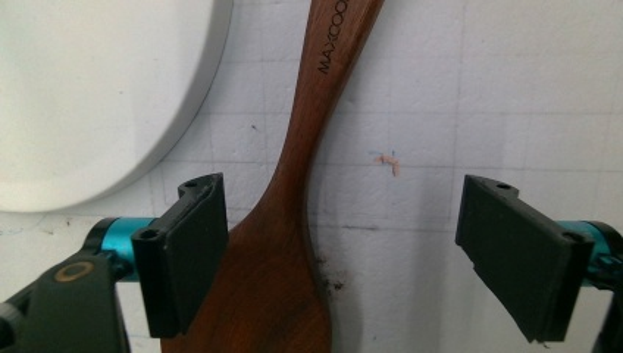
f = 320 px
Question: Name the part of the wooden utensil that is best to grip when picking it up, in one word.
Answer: handle

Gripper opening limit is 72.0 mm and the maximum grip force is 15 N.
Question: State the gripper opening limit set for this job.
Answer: 72.0 mm

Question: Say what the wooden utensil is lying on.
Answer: a white surface with grid lines

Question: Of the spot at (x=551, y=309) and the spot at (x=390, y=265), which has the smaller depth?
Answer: The spot at (x=551, y=309).

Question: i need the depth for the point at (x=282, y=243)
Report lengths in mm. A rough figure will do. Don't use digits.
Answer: One hundred twenty-one millimetres.

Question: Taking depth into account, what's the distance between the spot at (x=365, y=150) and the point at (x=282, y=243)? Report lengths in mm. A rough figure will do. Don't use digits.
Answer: Forty-seven millimetres.

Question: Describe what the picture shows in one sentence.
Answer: A dark brown wooden utensil lies on a white, grid-lined surface beside a round white object, with two black gripper jaws in the foreground.

